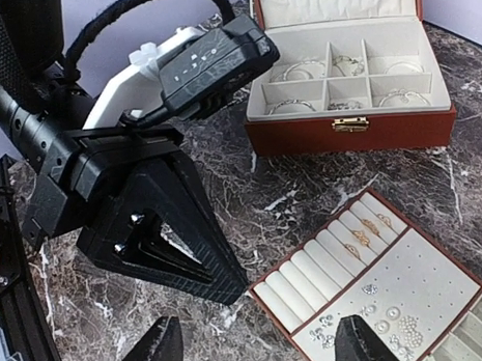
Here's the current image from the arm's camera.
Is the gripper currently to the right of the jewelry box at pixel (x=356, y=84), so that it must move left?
nope
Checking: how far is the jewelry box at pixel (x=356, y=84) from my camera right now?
about 427 millimeters
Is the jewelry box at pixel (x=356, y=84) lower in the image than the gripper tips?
nope
